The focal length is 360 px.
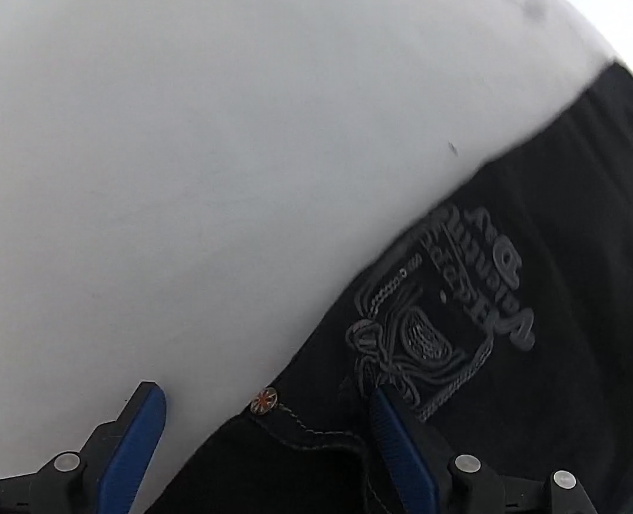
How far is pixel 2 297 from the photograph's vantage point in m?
0.12

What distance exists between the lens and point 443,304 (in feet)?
0.46

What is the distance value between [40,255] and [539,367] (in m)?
0.23

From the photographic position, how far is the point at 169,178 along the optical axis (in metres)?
0.15

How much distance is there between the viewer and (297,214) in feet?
0.51

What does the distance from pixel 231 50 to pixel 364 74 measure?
0.252ft

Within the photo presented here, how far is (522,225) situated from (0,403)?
9.97 inches

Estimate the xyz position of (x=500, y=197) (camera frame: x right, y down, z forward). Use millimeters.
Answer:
(90, -31, 162)

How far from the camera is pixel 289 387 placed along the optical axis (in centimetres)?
12.9

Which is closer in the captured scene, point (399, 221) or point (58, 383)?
point (58, 383)

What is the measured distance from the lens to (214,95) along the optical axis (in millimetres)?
170

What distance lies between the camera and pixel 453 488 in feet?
0.22

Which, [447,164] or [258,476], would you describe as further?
[447,164]

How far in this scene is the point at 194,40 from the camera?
183 millimetres

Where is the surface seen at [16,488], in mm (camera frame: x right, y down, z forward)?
(-69, 53, 51)

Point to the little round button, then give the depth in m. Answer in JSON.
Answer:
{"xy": [264, 401], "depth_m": 0.127}

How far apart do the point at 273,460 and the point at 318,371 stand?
0.04 metres
